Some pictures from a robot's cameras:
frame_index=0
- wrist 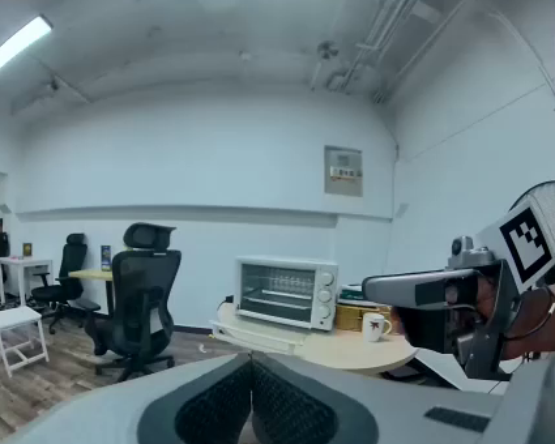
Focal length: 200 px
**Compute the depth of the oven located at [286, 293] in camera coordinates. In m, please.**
Roughly 0.97 meters

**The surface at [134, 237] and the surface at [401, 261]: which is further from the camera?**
The surface at [401, 261]

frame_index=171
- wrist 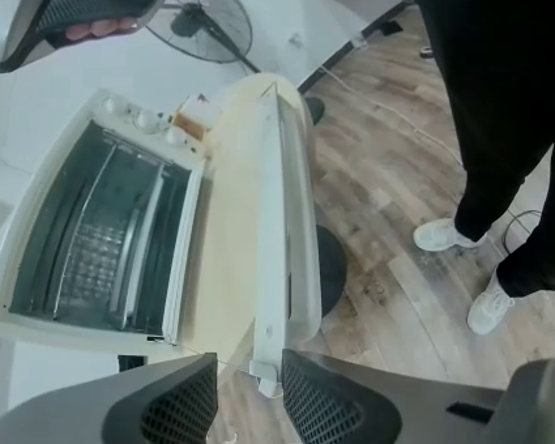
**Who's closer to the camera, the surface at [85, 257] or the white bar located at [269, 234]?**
The white bar located at [269, 234]

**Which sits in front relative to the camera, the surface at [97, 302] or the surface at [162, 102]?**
The surface at [97, 302]

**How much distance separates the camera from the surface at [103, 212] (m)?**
Roughly 0.37 meters

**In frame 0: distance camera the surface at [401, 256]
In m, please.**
Roughly 1.97 meters

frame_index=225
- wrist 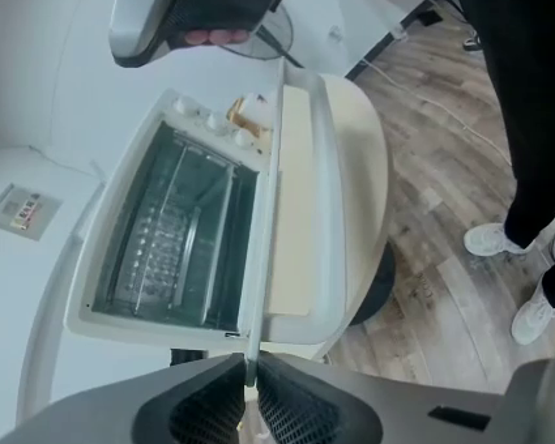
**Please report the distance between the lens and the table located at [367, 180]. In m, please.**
Roughly 0.25 meters

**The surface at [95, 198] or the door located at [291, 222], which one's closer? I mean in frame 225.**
The door located at [291, 222]

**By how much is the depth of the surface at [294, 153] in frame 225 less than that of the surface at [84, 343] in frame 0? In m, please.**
0.72 meters

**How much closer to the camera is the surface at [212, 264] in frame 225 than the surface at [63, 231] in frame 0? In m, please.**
1.45 meters

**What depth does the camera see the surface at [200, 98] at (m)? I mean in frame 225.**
Roughly 1.34 meters

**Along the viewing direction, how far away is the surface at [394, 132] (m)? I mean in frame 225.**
Roughly 1.07 meters

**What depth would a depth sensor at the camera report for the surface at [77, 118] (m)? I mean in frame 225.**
Roughly 1.07 meters

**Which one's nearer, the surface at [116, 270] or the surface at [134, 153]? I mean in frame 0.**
The surface at [116, 270]

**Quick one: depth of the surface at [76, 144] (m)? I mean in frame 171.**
Roughly 0.21 meters

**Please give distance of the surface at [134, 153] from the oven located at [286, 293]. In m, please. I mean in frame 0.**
Roughly 2.29 meters

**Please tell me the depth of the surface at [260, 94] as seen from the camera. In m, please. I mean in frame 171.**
Roughly 0.39 meters

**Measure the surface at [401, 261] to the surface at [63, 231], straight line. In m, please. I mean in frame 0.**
Roughly 4.22 meters

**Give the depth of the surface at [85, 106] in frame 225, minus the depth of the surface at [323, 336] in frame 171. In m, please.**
0.23 meters

